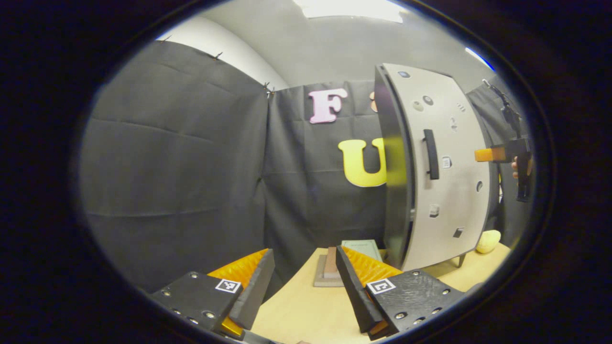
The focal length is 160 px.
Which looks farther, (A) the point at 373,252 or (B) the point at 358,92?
(B) the point at 358,92

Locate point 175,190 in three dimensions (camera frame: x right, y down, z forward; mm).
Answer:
(-538, 80, 462)

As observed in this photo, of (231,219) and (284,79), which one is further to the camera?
(284,79)

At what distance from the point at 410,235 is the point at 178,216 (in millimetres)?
864

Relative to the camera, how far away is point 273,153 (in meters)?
1.025

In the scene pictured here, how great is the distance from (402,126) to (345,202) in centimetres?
60.2

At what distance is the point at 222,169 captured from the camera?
0.721 meters

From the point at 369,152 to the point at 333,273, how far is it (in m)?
0.768

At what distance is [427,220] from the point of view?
332 mm

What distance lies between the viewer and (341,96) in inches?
39.37

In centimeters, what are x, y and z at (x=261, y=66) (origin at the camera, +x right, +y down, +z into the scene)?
(-63.9, -178.4, 165.7)

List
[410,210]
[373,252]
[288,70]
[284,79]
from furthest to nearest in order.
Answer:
[284,79] → [288,70] → [373,252] → [410,210]

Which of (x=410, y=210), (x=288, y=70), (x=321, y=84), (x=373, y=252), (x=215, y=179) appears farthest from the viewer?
(x=288, y=70)

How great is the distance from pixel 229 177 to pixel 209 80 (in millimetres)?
677

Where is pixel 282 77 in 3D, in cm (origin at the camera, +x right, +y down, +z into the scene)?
(-41.6, -202.7, 228.7)

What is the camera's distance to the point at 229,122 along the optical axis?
0.784m

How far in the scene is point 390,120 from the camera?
0.483m

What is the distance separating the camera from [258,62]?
1589 millimetres

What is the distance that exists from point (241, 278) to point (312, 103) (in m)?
1.200

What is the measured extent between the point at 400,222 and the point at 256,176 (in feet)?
2.821

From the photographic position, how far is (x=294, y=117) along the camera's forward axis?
105.8cm

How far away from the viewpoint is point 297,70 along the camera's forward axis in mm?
2109
